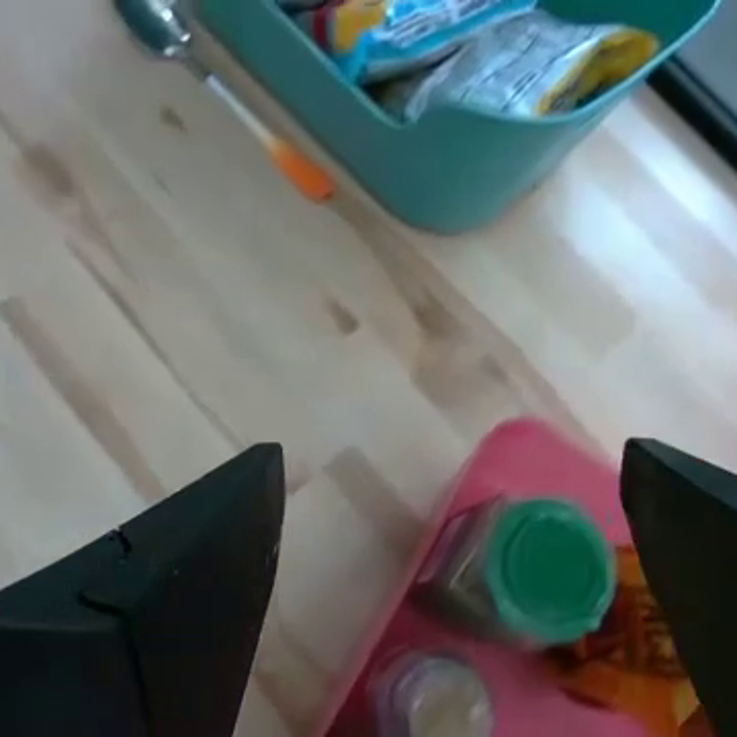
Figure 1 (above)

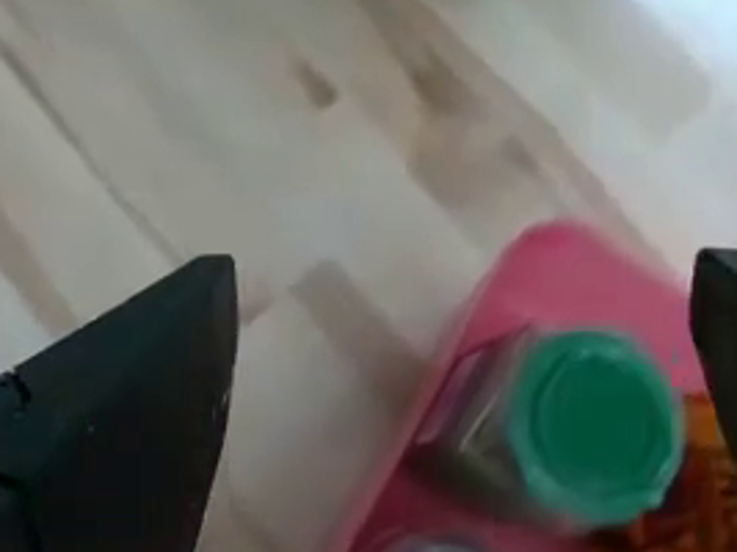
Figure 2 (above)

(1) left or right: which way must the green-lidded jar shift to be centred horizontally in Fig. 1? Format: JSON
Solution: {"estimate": "left"}
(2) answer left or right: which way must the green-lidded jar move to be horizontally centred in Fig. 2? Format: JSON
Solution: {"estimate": "left"}
